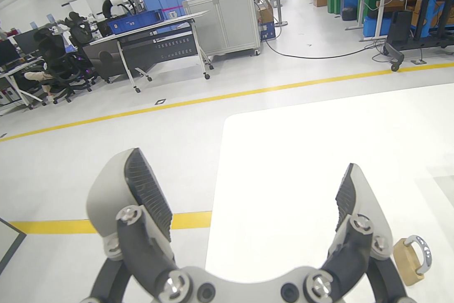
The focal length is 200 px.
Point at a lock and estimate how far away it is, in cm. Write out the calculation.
Pixel: (410, 263)
Edges: (406, 238), (421, 279)
Size in the image = √((421 − 406)² + (279 − 238)²) = 44 px
Actual size ≈ 4.5 cm
Depth = focal length × actual size ÷ size in the image = 200 × 4.5 ÷ 44 = 20.5 cm
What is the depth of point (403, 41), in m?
2.035
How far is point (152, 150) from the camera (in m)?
1.847
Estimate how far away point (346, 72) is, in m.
2.219
